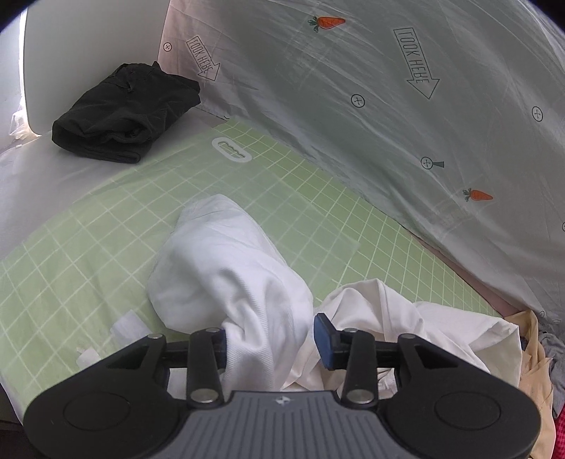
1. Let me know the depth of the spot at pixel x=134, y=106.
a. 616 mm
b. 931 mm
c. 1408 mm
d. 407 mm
d.
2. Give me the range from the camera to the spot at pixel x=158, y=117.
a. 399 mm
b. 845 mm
a.
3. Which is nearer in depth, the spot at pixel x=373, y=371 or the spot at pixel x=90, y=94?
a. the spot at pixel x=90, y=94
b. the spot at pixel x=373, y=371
b.
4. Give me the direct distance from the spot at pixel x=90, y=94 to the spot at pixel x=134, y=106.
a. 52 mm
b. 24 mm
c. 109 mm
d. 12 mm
c.
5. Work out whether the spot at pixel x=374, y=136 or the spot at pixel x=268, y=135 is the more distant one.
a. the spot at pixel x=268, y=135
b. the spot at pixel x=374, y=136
a.
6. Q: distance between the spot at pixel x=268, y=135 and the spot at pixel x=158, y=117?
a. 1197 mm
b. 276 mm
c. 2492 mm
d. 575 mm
b.
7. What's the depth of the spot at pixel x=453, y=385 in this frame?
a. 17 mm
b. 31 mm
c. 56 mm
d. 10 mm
c.
